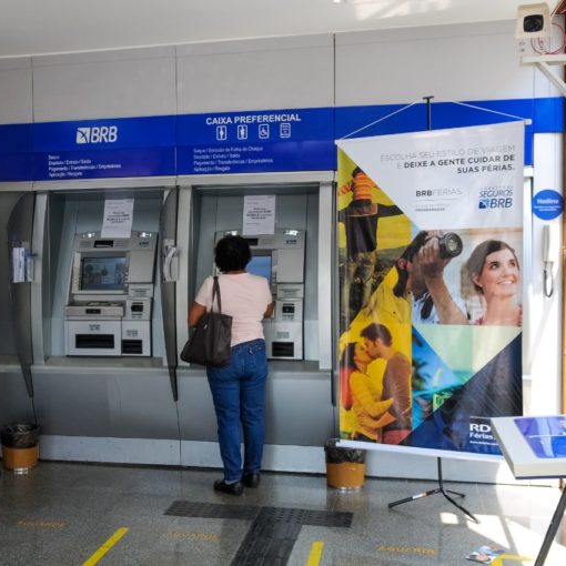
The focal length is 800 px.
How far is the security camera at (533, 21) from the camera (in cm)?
343.0
